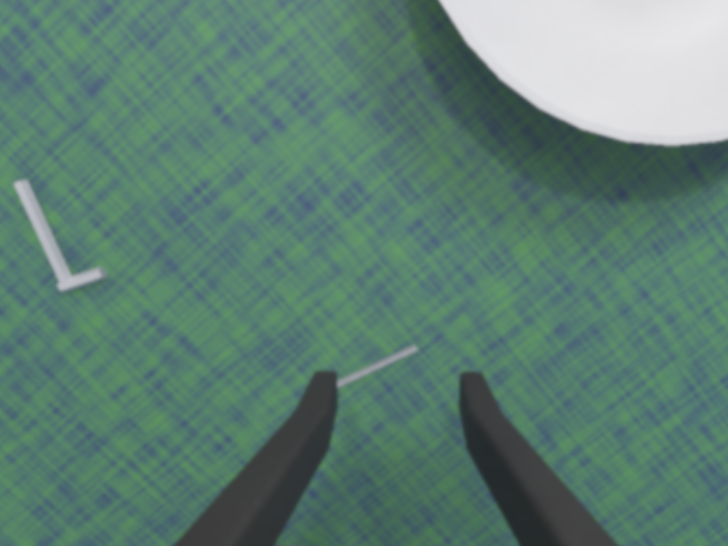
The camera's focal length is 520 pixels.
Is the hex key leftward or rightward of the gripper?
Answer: left
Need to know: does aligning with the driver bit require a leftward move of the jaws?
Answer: yes
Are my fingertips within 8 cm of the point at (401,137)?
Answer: no
